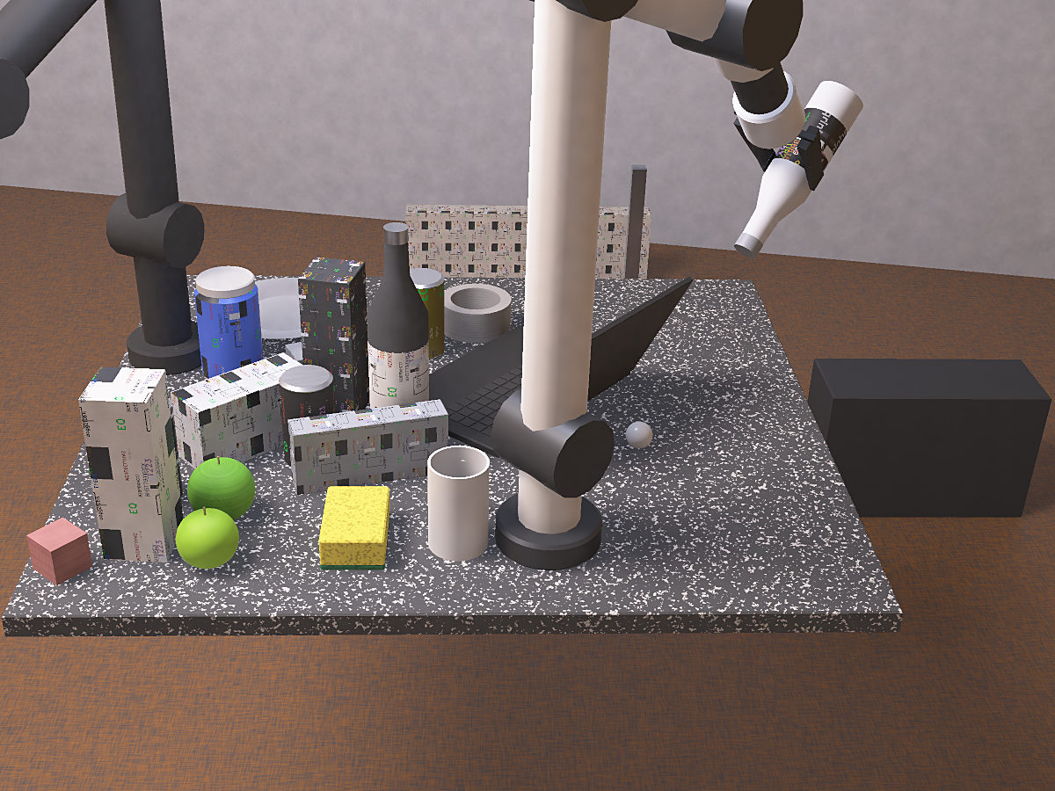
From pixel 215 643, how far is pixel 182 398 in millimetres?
1079

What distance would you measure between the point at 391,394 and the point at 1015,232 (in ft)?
10.062

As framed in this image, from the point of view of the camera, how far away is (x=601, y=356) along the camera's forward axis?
5.642 feet

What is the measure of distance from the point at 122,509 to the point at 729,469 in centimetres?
74.5

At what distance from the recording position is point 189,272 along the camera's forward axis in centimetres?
406.9

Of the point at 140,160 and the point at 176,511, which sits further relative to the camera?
the point at 140,160

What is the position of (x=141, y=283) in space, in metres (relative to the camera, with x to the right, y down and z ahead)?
(-0.533, -0.155, 1.834)

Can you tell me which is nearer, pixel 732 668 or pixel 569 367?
pixel 569 367

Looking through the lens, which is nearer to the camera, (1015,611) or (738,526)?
(738,526)

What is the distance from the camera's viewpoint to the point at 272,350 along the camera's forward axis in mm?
1949

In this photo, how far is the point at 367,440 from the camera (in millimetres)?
1617

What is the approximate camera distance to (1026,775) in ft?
7.684

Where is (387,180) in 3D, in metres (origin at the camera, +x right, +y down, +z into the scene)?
(-0.466, -0.714, 4.411)

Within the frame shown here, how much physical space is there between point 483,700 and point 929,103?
97.72 inches

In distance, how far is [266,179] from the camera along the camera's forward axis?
4.479 metres

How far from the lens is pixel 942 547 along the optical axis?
9.614 ft

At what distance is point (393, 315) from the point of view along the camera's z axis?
161.4cm
